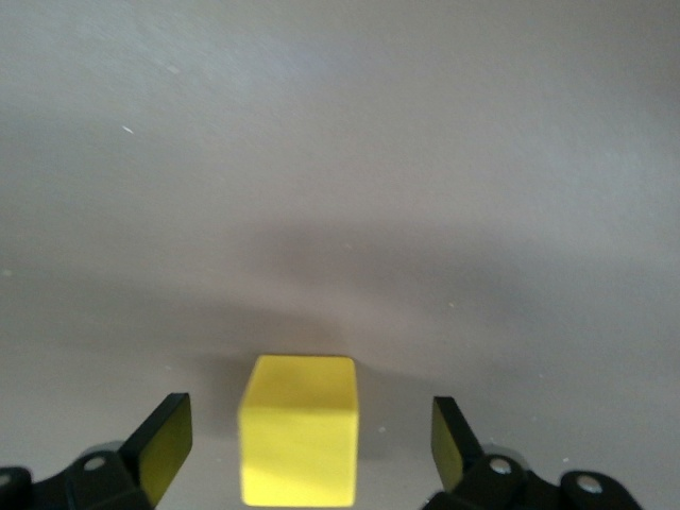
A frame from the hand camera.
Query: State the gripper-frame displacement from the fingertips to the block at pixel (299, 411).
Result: Left by 7 millimetres, then down by 4 millimetres, then forward by 4 millimetres.
